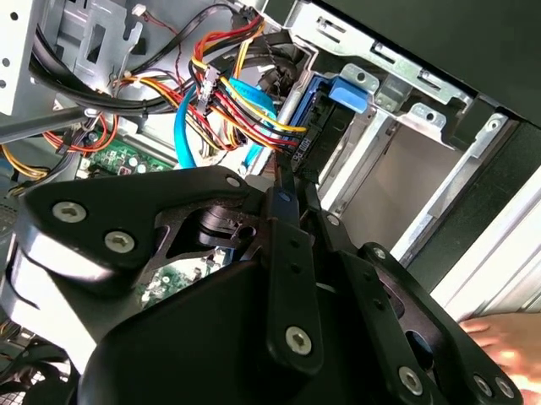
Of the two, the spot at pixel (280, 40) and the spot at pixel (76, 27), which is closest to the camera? The spot at pixel (280, 40).
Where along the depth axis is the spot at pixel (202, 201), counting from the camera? 9.7cm.
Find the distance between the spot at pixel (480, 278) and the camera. 35.9cm.
